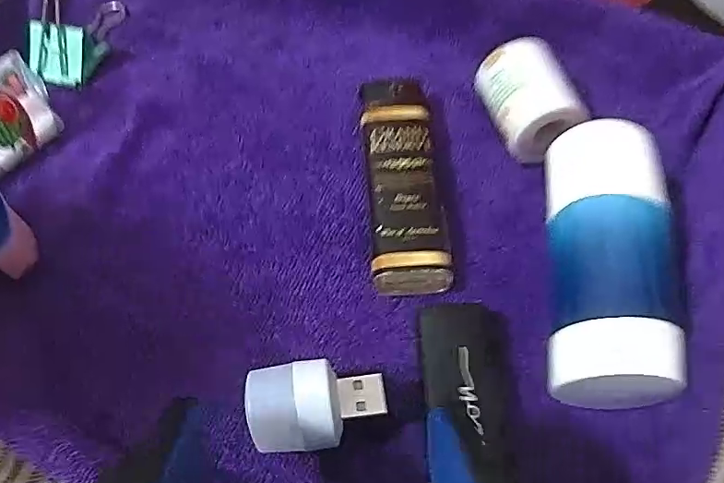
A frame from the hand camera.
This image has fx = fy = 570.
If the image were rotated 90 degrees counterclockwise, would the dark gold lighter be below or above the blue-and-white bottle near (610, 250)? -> below
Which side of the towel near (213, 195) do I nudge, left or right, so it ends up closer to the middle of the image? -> left
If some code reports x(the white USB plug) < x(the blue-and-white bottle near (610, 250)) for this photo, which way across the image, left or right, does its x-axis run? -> right
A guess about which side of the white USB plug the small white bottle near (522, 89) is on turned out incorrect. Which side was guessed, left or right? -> left
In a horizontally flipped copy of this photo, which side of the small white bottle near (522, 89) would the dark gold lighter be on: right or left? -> right
